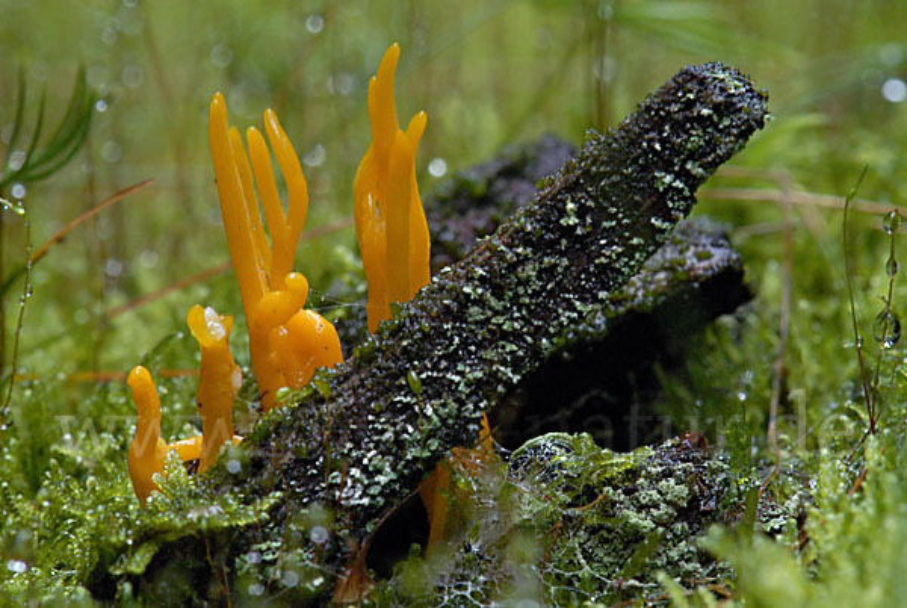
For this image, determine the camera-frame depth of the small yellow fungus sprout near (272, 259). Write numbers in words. Five inches
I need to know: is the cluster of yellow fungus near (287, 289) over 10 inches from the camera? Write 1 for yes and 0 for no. 0
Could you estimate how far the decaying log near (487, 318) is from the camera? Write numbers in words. Five inches
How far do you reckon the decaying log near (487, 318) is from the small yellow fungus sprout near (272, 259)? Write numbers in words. One inch
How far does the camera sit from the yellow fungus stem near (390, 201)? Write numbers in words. Five inches
